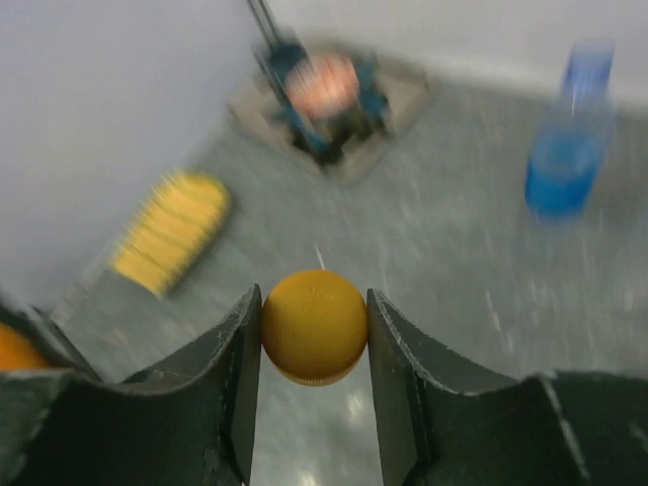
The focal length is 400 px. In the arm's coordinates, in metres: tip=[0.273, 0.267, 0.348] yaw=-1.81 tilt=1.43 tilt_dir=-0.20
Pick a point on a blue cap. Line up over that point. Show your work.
Blue cap: at (590, 60)
Where the gripper would land: (316, 299)
Gap right in the image ≈ 0.190 m
Gap up in the image ≈ 0.222 m
Image right, in the arm's axes = (cos(yaw), sin(yaw)) = (cos(-1.81), sin(-1.81)) = (-0.237, -0.972)
Image up, in the arm's axes = (-sin(yaw), cos(yaw)) = (0.972, -0.237)
Move = gap right * image right + gap up * image up = 0.190 * (-0.237, -0.972) + 0.222 * (0.972, -0.237) = (0.171, -0.237) m
Target = tip + move = (0.273, 0.267) + (0.171, -0.237) = (0.444, 0.030) m
Length of the move = sqrt(0.171^2 + (-0.237)^2) = 0.292 m
Lined up before the move (within 0.02 m)? 0.292 >= 0.02, so no
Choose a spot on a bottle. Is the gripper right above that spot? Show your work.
Bottle: at (572, 139)
Where the gripper would land: (316, 299)
Gap right in the image ≈ 0.183 m
Gap up in the image ≈ 0.204 m
Image right, in the arm's axes = (cos(yaw), sin(yaw)) = (cos(-1.81), sin(-1.81)) = (-0.237, -0.972)
Image up, in the arm's axes = (-sin(yaw), cos(yaw)) = (0.972, -0.237)
Move = gap right * image right + gap up * image up = 0.183 * (-0.237, -0.972) + 0.204 * (0.972, -0.237) = (0.155, -0.226) m
Target = tip + move = (0.273, 0.267) + (0.155, -0.226) = (0.428, 0.041) m
Length of the move = sqrt(0.155^2 + (-0.226)^2) = 0.274 m
Lined up (within 0.02 m)? 0.274 >= 0.02, so no
